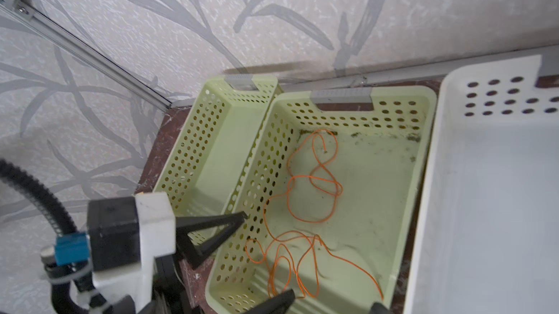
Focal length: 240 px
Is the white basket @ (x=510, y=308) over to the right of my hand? Yep
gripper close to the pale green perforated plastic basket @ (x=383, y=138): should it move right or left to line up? Right
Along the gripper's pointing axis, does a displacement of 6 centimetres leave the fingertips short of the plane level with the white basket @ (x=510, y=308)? Yep
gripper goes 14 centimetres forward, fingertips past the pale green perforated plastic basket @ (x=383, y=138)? Nope
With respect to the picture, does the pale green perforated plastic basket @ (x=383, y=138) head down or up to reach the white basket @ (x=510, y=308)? Down
